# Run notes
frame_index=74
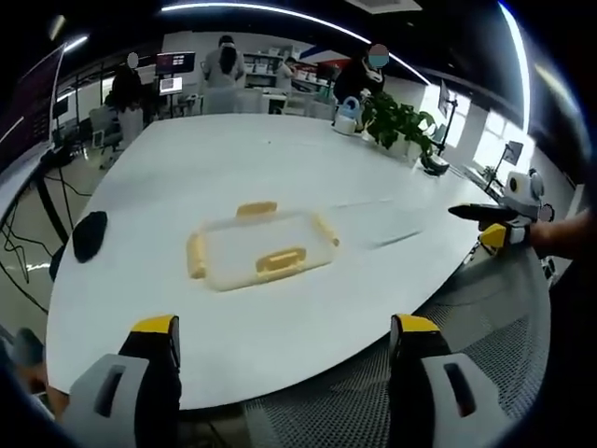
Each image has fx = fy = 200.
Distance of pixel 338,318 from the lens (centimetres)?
19.6 centimeters
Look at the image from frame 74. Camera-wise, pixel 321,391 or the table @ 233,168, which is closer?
Pixel 321,391
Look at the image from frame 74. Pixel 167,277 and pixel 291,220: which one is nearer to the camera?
Pixel 167,277
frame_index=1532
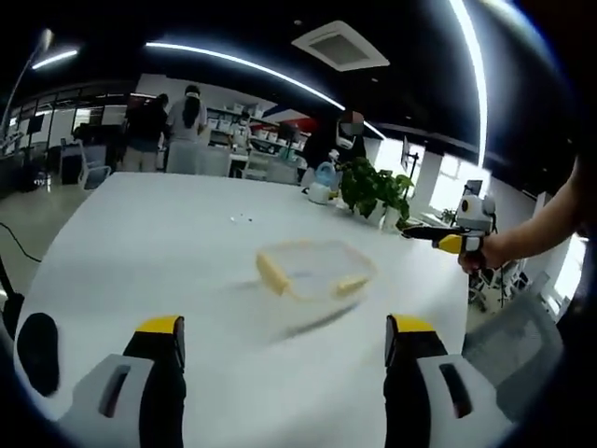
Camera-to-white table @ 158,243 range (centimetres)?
30.8 centimeters
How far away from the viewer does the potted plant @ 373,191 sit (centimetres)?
77.1 centimeters
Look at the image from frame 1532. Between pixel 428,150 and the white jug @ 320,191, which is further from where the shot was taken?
Pixel 428,150
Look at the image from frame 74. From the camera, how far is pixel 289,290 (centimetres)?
21.6 centimeters
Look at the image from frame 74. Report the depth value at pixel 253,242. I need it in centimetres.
26.2 centimeters
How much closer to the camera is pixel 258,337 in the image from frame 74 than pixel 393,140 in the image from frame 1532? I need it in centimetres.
498.9 centimeters
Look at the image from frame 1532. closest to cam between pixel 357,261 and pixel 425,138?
Pixel 357,261
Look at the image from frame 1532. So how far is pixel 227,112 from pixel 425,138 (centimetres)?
567.8 centimeters
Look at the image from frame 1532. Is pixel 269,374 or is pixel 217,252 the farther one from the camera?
Pixel 217,252
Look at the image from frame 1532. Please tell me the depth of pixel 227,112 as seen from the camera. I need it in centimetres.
443.5 centimeters
